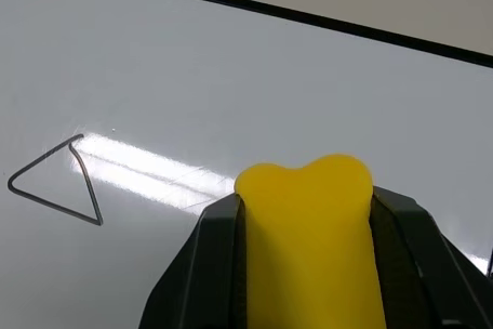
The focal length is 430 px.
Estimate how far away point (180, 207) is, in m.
0.153
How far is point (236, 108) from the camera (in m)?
0.161
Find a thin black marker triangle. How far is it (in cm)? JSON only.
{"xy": [96, 221], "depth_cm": 15.6}
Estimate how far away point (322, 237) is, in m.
0.091
